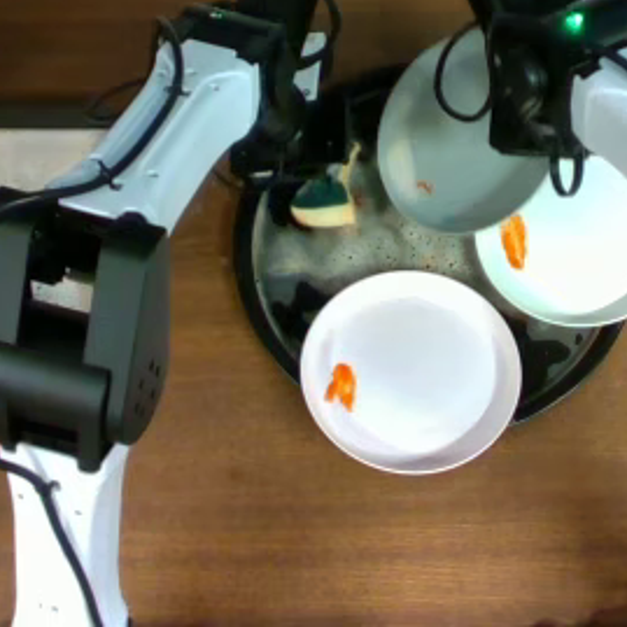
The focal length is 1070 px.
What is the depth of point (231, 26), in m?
0.696
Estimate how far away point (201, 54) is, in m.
0.667
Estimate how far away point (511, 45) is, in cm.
69.4
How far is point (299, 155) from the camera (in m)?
0.854
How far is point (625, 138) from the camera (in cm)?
57.8
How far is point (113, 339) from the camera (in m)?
0.531
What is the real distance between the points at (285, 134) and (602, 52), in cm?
29.5
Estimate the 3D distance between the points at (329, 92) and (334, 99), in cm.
0.8
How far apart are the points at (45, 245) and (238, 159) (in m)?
0.320
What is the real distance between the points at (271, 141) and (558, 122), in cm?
26.2
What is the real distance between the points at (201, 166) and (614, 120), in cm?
24.1
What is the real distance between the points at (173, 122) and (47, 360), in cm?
15.2
